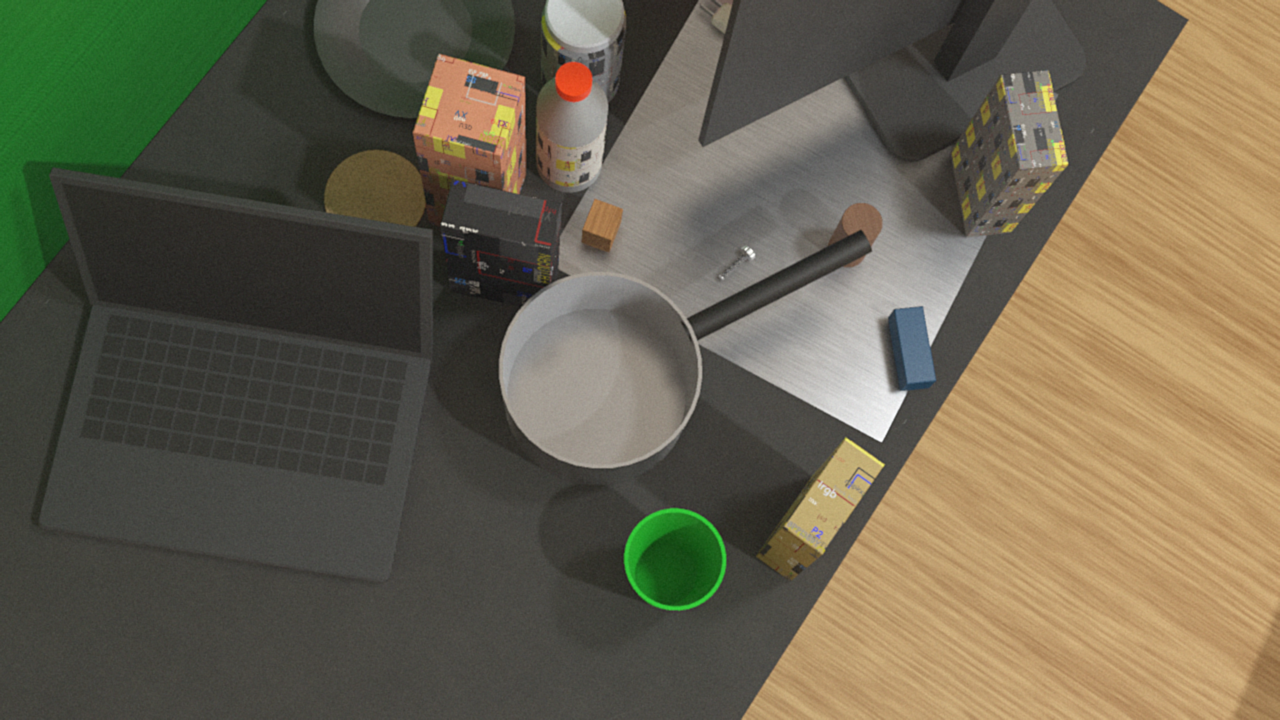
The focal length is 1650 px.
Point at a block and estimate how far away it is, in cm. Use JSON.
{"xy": [911, 348], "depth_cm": 147.4}
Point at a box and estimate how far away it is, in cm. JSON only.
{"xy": [500, 243], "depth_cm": 133.0}
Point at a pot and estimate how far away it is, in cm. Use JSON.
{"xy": [622, 365], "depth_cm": 147.9}
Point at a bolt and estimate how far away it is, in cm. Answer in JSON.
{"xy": [743, 257], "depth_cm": 150.6}
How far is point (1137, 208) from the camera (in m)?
2.491
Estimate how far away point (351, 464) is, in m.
1.432
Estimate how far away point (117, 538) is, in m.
1.404
